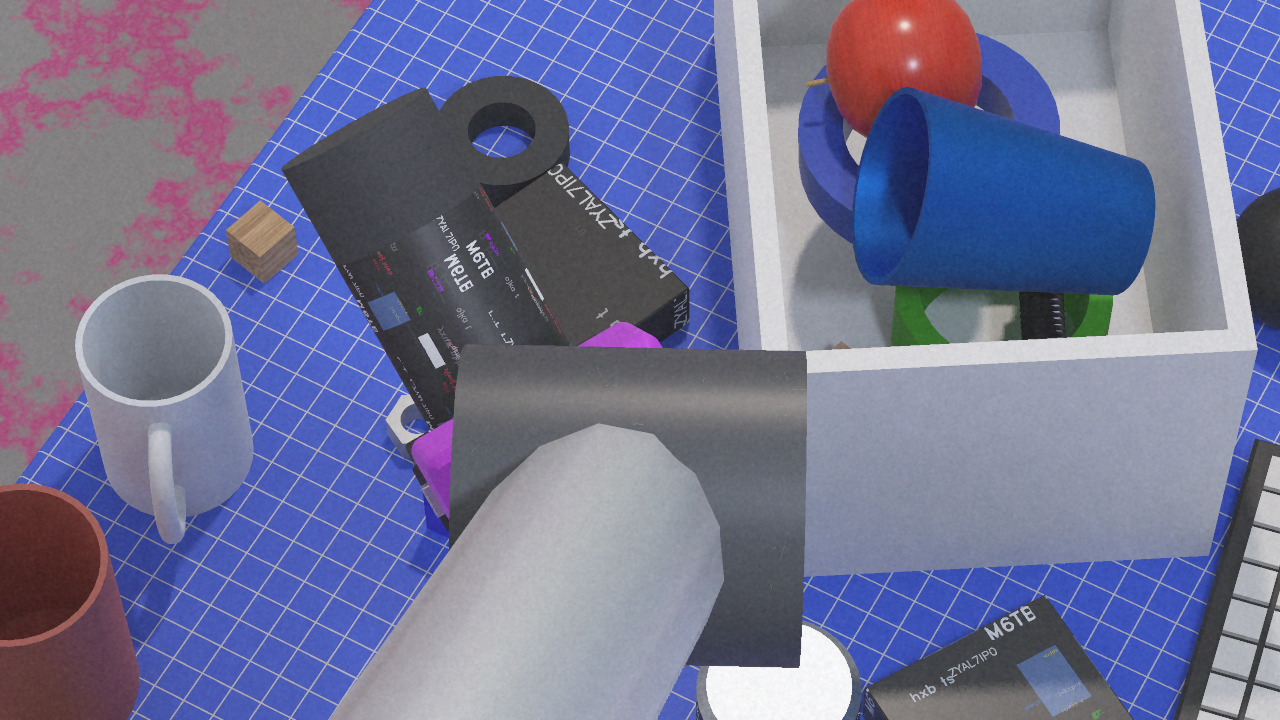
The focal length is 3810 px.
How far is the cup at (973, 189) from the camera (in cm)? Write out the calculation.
True size ≈ 12.9 cm
Opposite edges: (855, 184), (1154, 197)
Size in pixels = √((1154 − 855)² + (197 − 184)²) = 299 px
Depth = focal length × true size / size in pixels = 3810 × 12.9 / 299 = 164.4 cm
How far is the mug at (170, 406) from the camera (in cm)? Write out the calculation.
True size ≈ 11.3 cm
Opposite edges: (138, 277), (197, 513)
Size in pixels = √((197 − 138)² + (513 − 277)²) = 243 px
Depth = focal length × true size / size in pixels = 3810 × 11.3 / 243 = 177.2 cm
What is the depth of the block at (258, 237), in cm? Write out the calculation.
True size ≈ 3.1 cm
Opposite edges: (240, 217), (284, 266)
Size in pixels = √((284 − 240)² + (266 − 217)²) = 66 px
Depth = focal length × true size / size in pixels = 3810 × 3.1 / 66 = 179.0 cm
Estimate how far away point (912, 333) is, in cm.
168.9
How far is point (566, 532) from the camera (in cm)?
101.2
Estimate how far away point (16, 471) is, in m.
2.46
